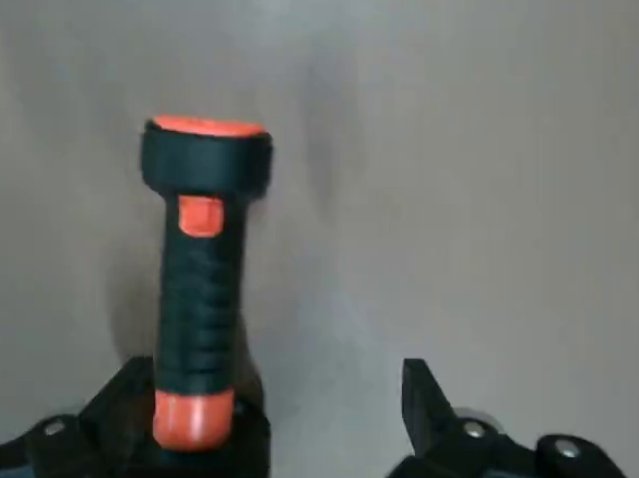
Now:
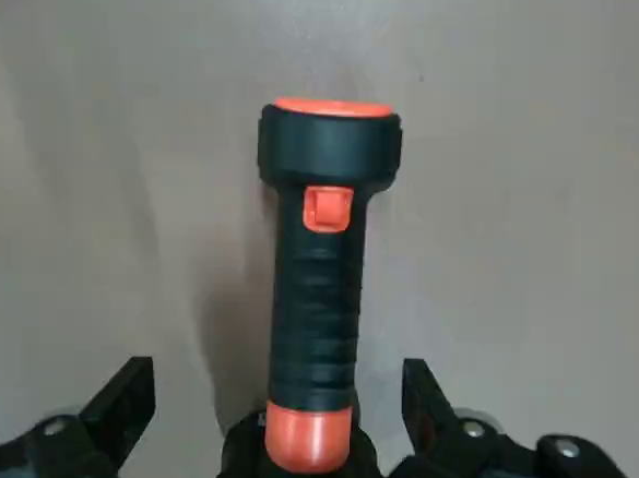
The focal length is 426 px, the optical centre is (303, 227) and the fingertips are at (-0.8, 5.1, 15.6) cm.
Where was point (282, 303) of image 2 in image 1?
[165, 297]
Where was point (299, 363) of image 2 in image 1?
[178, 351]
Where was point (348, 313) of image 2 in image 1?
[224, 308]
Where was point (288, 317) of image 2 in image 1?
[169, 309]
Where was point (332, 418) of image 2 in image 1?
[211, 401]
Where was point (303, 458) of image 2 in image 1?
[182, 438]
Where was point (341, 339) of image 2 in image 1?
[217, 331]
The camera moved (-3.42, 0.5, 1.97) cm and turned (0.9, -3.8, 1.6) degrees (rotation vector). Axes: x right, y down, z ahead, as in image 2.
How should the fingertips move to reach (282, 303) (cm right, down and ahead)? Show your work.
Same point in image 1: (165, 297)
Lens distortion: small
Corrected for the turn = (165, 297) rotated by (-0.9, 3.8, -1.6) degrees = (197, 306)
Shift in x = 197 - 282 = -85 px
Pixels from centre = 197 - 303 = -106 px
Depth = (focal length × move right - pixels from centre × move ahead) / shift = (426 × (-3.42) - (-106) × 1.97) / (-85) = (-1456.92 - (-208.82)) / (-85) = -1248.1 / (-85) = 14.7 cm
Right of the camera = (x - centre x) × depth / focal length = (282 - 303) × 14.7 / 426 = -0.7 cm
Down from the camera = (y - centre y) × depth / focal length = (303 - 227) × 14.7 / 426 = 2.6 cm
From the fingertips = (right, down, depth) - fingertips = (-0.7, 2.6, 14.7) - (-0.8, 5.1, 15.6) = (0.1, -2.5, -0.9) cm
If I closed now, would that point be between the fingertips? no
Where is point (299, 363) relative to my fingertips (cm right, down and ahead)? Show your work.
Same point in image 1: (178, 351)
Lens distortion: small
Corrected for the turn = (178, 351) rotated by (-0.9, 3.8, -1.6) degrees = (211, 359)
Shift in x = 211 - 299 = -88 px
Pixels from centre = 211 - 303 = -92 px
Depth = (focal length × move right - pixels from centre × move ahead) / shift = (426 × (-3.42) - (-92) × 1.97) / (-88) = (-1456.92 - (-181.24)) / (-88) = -1275.68 / (-88) = 14.5 cm
Right of the camera = (x - centre x) × depth / focal length = (299 - 303) × 14.5 / 426 = -0.1 cm
Down from the camera = (y - centre y) × depth / focal length = (363 - 227) × 14.5 / 426 = 4.6 cm
From the fingertips = (right, down, depth) - fingertips = (-0.1, 4.6, 14.5) - (-0.8, 5.1, 15.6) = (0.7, -0.5, -1.1) cm
If I closed now, would that point be between the fingertips? yes
